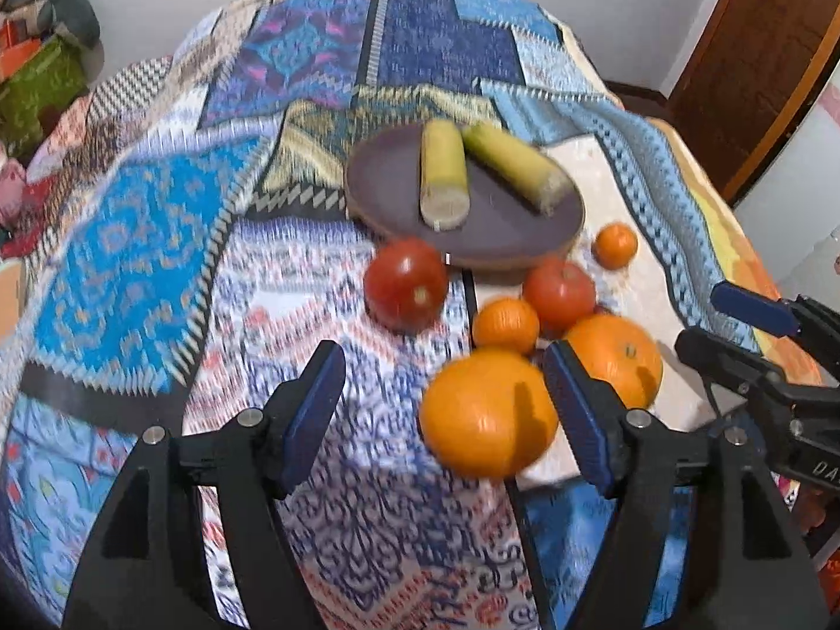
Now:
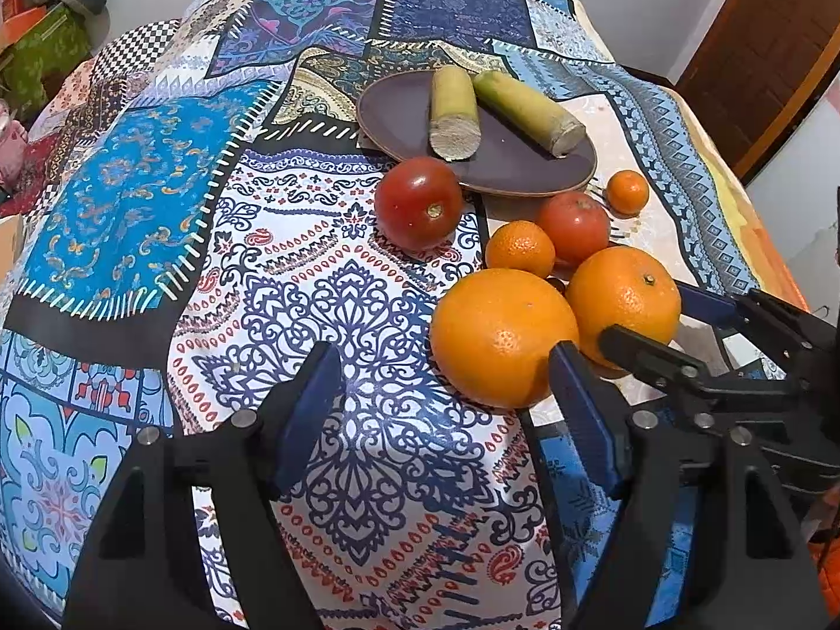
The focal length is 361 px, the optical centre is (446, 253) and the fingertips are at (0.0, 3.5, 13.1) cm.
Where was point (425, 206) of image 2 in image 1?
[412, 289]
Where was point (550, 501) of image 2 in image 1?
[532, 555]
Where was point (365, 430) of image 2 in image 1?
[365, 500]
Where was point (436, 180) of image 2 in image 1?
[422, 264]
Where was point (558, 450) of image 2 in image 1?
[540, 512]
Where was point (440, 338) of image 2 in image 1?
[428, 422]
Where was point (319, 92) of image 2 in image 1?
[307, 153]
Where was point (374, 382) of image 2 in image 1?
[370, 456]
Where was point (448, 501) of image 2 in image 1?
[440, 558]
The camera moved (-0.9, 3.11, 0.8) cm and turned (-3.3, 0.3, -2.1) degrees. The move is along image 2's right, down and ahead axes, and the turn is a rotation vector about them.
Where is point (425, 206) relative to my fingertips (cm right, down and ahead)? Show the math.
In image 1: (412, 289)
Lens distortion: small
With the camera's turn undone = (412, 289) rotated by (3.3, -0.3, 2.1) degrees = (409, 267)
Disparity in y = 267 - 206 = 61 px
Pixels from centre = 267 - 253 = 14 px
Depth = (focal length * move down - pixels from centre * move ahead) / disparity = (361 * 3.11 - 14 * 0.8) / 61 = (1122.71 - 11.2) / 61 = 1111.51 / 61 = 18.2 cm
Right of the camera = (x - centre x) * depth / focal length = (425 - 446) * 18.2 / 361 = -1.1 cm
Down from the camera = (y - centre y) * depth / focal length = (206 - 253) * 18.2 / 361 = -2.4 cm
From the fingertips = (right, down, depth) - fingertips = (-1.1, -2.4, 18.2) - (0.0, 3.5, 13.1) = (-1.1, -5.9, 5.1) cm
Would the fingertips close on that exact spot? no
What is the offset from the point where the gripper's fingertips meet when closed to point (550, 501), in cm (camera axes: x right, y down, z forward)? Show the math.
In image 1: (532, 555)
Lens distortion: significant, but it mostly cancels in the depth
With the camera's turn undone = (532, 555) rotated by (3.3, -0.3, 2.1) degrees = (516, 524)
Disparity in x = 516 - 550 = -34 px
Pixels from centre = 516 - 446 = 70 px
Depth = (focal length * move right - pixels from centre * move ahead) / disparity = (361 * (-0.9) - 70 * 0.8) / (-34) = (-324.9 - 56) / (-34) = -380.9 / (-34) = 11.2 cm
Right of the camera ≈ 4.0 cm
Down from the camera ≈ 9.7 cm
From the fingertips = (right, down, depth) - fingertips = (4.0, 9.7, 11.2) - (0.0, 3.5, 13.1) = (4.0, 6.2, -1.9) cm
Would the fingertips close on that exact spot? no
